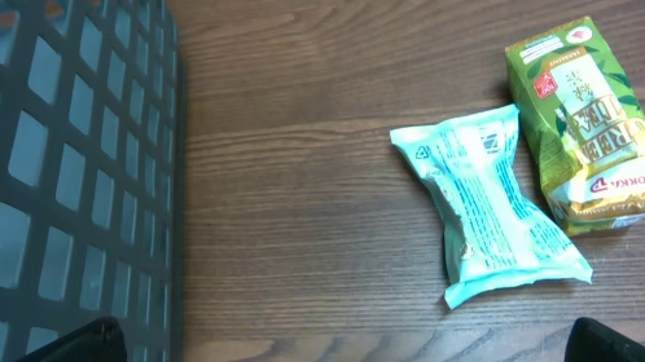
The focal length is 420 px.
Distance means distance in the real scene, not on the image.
<question>So how far is point (x=277, y=25) from point (x=255, y=361)?</question>
<answer>28.7 centimeters</answer>
<question>So how far is point (x=70, y=233) from point (x=194, y=283)?</question>
<answer>14.2 centimeters</answer>
<question>So how far is point (x=193, y=246) from point (x=435, y=352)?</question>
<answer>18.4 centimeters</answer>
